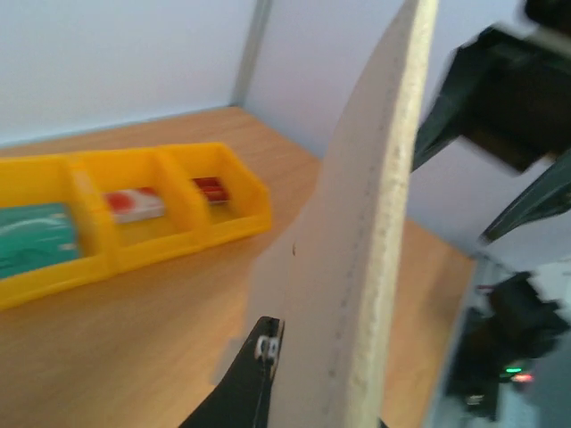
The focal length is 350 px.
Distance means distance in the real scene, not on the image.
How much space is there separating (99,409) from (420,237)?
63.0 cm

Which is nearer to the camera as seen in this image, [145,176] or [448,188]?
[145,176]

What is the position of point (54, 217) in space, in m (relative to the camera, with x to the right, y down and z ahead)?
(-0.295, 0.007, 0.448)

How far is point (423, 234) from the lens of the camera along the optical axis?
2.453 feet

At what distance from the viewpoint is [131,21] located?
0.620 m

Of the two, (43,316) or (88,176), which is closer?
(43,316)

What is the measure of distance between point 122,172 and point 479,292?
25.67 inches

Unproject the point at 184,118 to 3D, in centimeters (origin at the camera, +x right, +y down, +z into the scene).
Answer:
(-22.8, -21.6, 80.6)

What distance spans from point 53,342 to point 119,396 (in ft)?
0.296

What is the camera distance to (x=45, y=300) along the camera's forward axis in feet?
1.247

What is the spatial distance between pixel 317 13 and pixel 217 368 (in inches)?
29.44

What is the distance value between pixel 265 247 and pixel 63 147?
38.6 centimetres

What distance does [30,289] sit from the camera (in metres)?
0.350

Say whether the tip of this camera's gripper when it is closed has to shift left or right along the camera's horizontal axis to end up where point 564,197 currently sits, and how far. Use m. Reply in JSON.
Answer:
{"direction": "right", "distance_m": 0.152}

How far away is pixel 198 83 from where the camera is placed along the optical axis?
839mm

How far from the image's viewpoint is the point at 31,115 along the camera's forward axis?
57.5cm

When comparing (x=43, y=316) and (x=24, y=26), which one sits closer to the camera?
(x=43, y=316)

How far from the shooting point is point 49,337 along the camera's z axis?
0.353 metres

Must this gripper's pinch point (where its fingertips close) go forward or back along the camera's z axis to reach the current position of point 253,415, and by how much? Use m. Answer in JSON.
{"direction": "back", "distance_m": 0.041}

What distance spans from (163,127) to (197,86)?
0.531ft

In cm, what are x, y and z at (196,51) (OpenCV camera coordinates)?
(-19.2, -35.8, 77.6)

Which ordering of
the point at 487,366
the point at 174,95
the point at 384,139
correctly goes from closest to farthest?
the point at 384,139 → the point at 487,366 → the point at 174,95

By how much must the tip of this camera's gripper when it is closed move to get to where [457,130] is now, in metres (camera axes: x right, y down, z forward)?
(0.114, -0.087, 0.133)

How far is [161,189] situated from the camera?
1.723ft

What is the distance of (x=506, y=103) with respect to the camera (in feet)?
0.670

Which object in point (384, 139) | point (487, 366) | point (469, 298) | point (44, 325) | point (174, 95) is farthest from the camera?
point (174, 95)

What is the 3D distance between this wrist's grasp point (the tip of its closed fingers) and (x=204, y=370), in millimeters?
325
